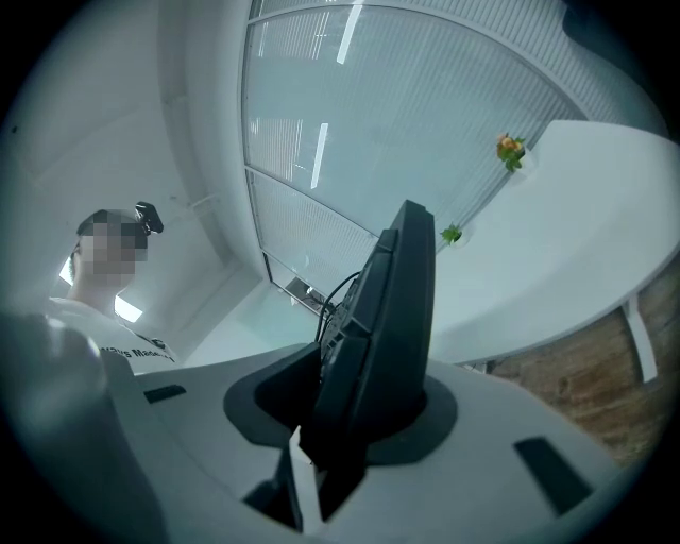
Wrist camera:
Input: How far away from the viewer does point (271,146) sit?
Output: Approx. 786 mm
Input: Say the depth of point (364,183).
Output: Approx. 743 mm
Input: How far away does point (404,175) sit from the point where this was shot?
Output: Approx. 635 mm
Input: Is distance camera to point (285,319) smaller than 980 mm?
Output: No
Input: Point (468,149) and point (226,160): which one is nearer to the camera?
Output: Point (468,149)
Input: What's the range from the camera to point (352,190)?
Output: Approx. 803 mm
